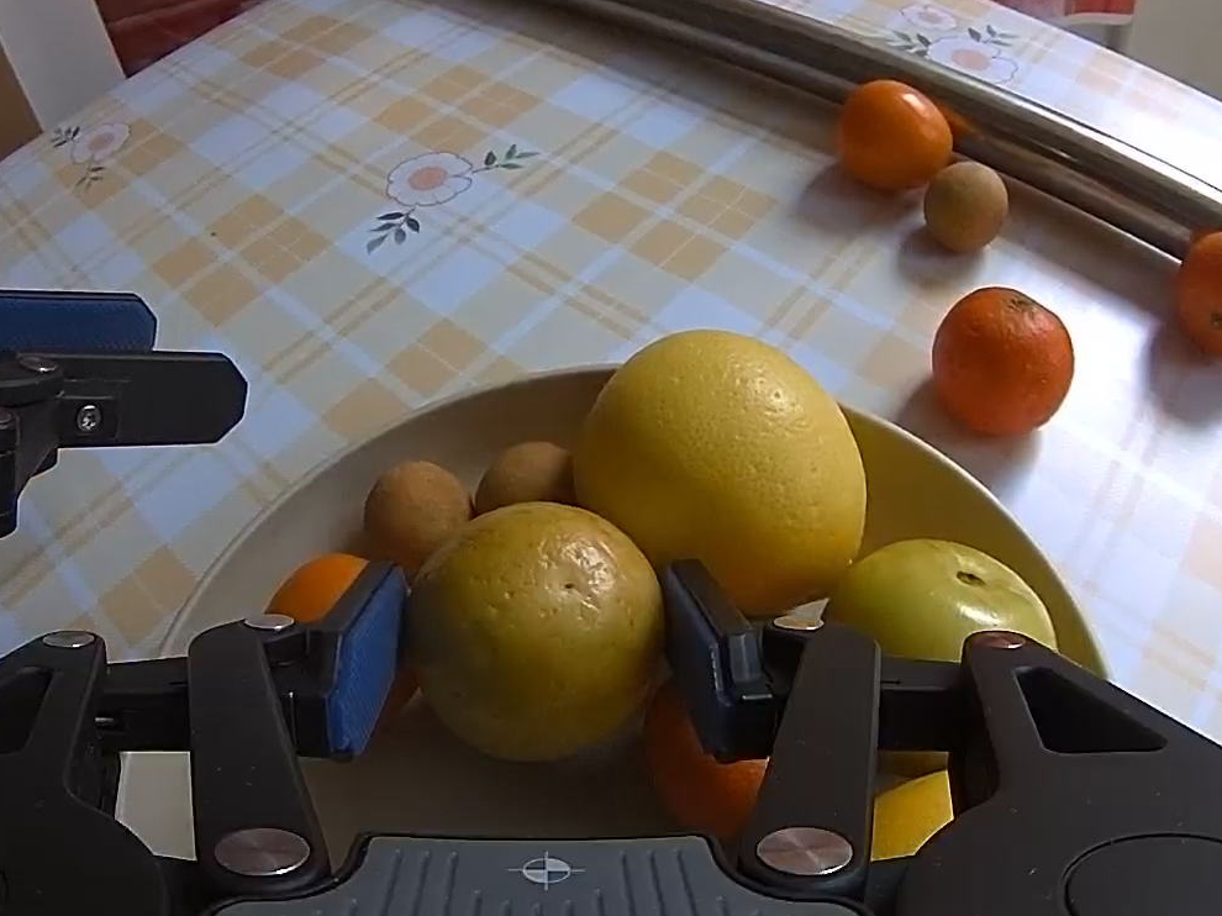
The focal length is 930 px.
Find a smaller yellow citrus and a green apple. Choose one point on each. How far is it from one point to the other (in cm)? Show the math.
Smaller yellow citrus: pixel (537, 635), depth ≈ 12.1 cm
Green apple: pixel (943, 603), depth ≈ 14.6 cm
Difference in the image plane ≈ 7.1 cm
Depth difference = 14.6 - 12.1 = 2.5 cm
Distance = √(difference in the image plane² + depth difference²) = √(7.1² + 2.5²) = 7.5 cm
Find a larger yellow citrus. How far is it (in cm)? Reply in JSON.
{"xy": [719, 453], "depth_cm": 16.5}
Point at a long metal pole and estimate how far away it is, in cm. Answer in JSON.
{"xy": [702, 10], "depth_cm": 33.9}
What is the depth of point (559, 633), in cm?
12.1
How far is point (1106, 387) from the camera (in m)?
0.226
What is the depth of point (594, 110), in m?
0.336
